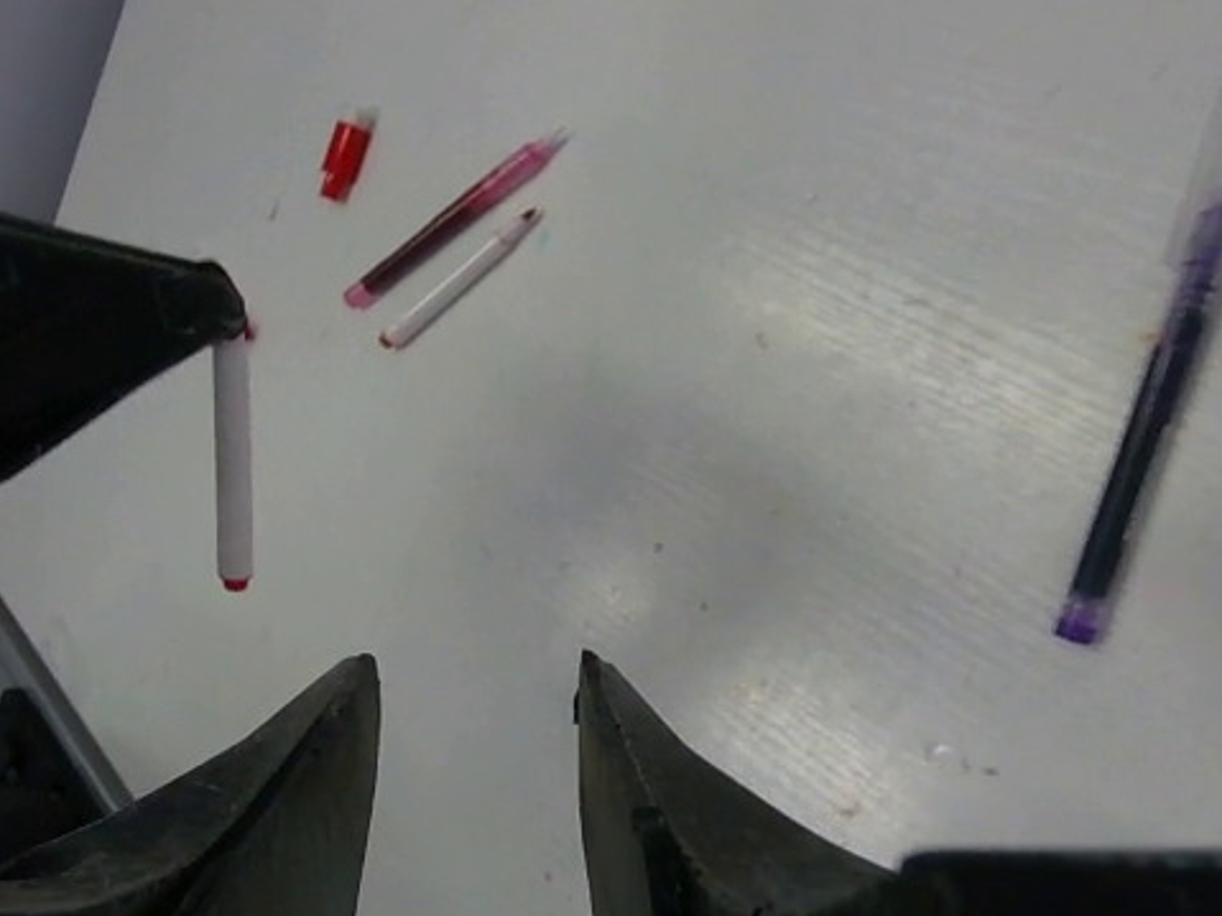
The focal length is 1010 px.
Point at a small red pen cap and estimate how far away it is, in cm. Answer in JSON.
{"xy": [350, 151], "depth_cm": 44.7}
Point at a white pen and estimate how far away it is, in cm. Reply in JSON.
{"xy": [463, 281], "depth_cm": 40.3}
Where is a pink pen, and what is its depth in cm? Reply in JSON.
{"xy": [452, 220], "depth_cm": 40.6}
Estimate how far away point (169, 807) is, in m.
0.089
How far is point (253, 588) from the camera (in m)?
0.484
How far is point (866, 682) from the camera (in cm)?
29.4
